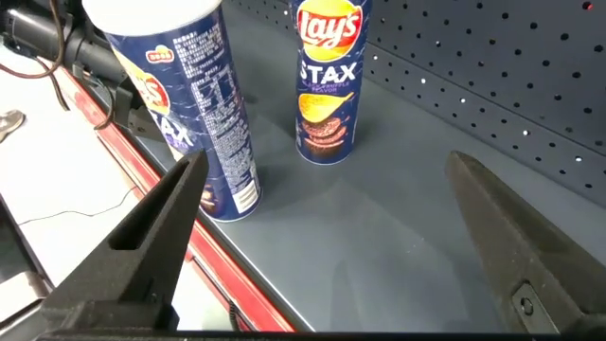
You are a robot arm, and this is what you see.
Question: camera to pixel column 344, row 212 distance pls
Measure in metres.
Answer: 0.302 metres from the camera.

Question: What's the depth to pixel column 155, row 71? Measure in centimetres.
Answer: I'd estimate 16.3 centimetres.

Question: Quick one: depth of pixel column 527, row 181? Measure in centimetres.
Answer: 32.3 centimetres, roughly.

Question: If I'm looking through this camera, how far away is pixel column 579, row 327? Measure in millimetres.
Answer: 63 millimetres.

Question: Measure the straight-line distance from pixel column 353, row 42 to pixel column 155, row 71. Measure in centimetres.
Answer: About 12.7 centimetres apart.

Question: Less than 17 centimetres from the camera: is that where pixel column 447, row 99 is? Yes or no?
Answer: No

